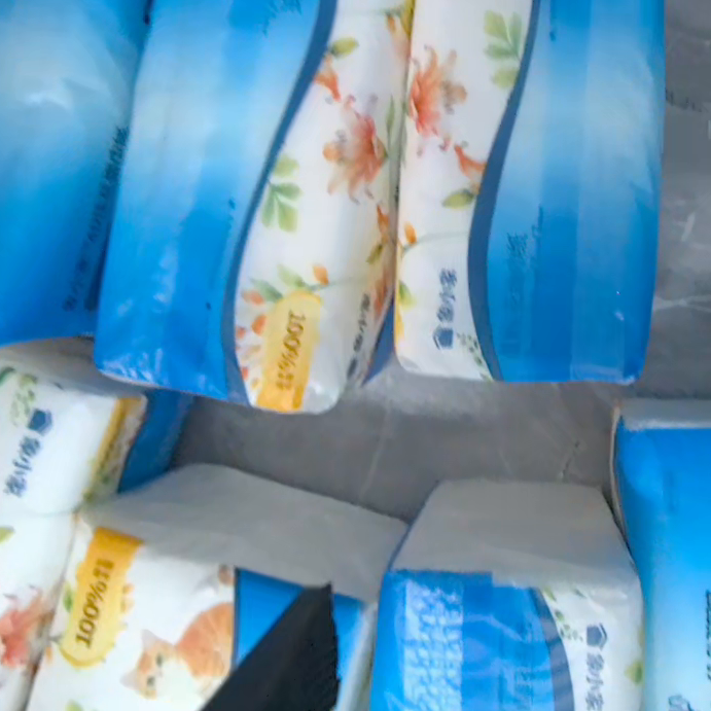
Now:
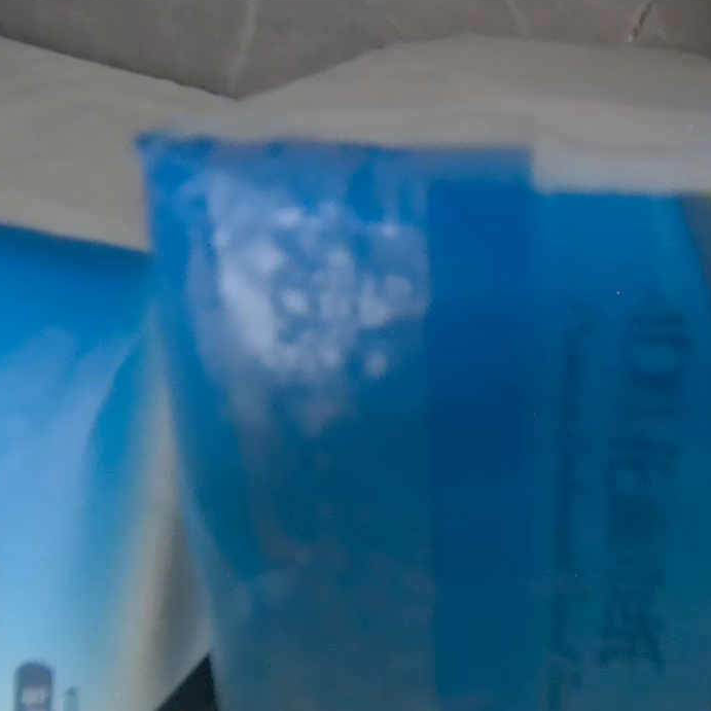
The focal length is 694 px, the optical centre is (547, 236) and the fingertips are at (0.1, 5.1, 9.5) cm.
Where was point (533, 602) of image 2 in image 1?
out of view
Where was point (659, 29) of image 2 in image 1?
[575, 470]
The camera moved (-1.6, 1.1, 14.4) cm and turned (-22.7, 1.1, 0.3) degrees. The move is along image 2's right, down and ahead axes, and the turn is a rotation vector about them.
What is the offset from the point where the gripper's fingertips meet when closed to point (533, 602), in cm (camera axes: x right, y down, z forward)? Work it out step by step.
Match in image 1: out of view, so can't triangulate
Depth by eye ≈ 5.3 cm
Right of the camera ≈ -0.1 cm
Down from the camera ≈ 2.6 cm
Offset = (right, down, depth) − fingertips = (-0.1, 2.6, 5.3) − (0.1, 5.1, 9.5) = (-0.2, -2.5, -4.2) cm
Between the fingers? no
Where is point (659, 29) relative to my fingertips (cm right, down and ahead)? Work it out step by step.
Match in image 1: (575, 470)
Lens distortion: small, but non-square pixels can throw off triangulation
Depth by eye ≈ 13.1 cm
Right of the camera ≈ 2.1 cm
Down from the camera ≈ -3.6 cm
Offset = (right, down, depth) − fingertips = (2.1, -3.6, 13.1) − (0.1, 5.1, 9.5) = (2.0, -8.7, 3.6) cm
Between the fingers? no
